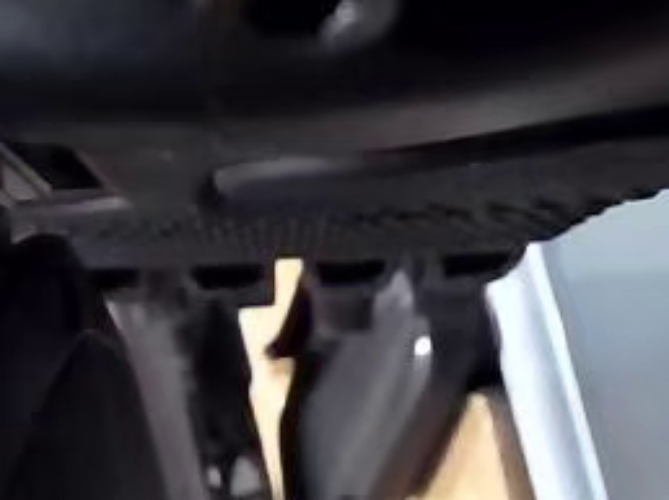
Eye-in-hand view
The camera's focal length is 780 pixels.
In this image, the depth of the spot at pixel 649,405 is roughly 45.0 cm.
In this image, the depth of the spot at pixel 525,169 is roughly 7.7 cm.
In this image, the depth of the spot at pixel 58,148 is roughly 7.2 cm.
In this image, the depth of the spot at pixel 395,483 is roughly 46.8 cm.
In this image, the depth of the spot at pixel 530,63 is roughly 6.2 cm.
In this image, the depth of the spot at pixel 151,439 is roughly 7.8 cm.
